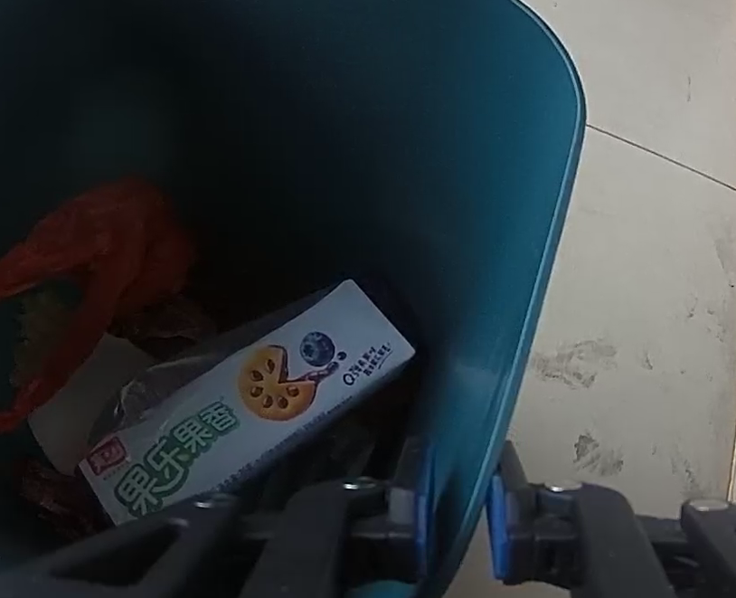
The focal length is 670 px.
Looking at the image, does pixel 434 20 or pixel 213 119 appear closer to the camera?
pixel 434 20

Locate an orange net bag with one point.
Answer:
[51,305]

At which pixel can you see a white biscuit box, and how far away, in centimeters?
(246, 404), 30.5 centimeters

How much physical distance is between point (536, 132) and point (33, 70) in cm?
19.5

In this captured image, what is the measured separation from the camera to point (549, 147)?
172mm

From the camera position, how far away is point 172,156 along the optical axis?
1.003ft

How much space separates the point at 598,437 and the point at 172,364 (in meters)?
0.29

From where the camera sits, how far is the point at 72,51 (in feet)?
0.80

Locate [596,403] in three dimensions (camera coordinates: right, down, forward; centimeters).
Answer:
(15.9, 7.4, 44.5)

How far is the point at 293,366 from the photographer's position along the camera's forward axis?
1.040ft

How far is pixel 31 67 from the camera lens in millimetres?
231

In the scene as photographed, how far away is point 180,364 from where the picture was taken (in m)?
0.32

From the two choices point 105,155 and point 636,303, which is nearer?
point 105,155

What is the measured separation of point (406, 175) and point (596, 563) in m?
0.22

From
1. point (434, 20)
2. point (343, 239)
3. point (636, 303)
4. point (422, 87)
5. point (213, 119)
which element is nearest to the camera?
point (434, 20)

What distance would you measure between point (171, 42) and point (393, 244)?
135 mm

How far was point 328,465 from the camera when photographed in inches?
12.72

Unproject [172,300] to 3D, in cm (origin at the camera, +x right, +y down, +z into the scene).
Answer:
(-10.2, 0.1, 33.8)

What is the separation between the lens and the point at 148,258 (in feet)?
1.01
